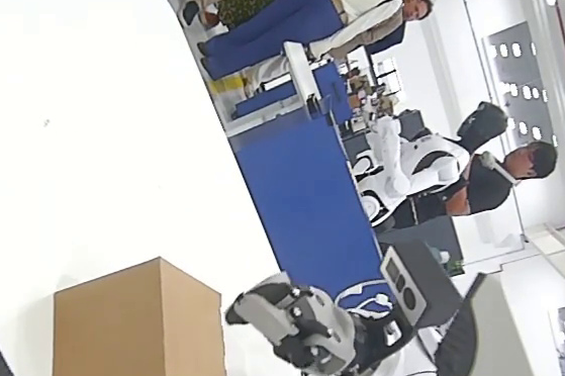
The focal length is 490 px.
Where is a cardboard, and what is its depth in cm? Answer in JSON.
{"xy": [140, 335], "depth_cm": 27.6}
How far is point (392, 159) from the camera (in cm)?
247.6
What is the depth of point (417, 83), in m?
6.340
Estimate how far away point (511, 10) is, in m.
6.177
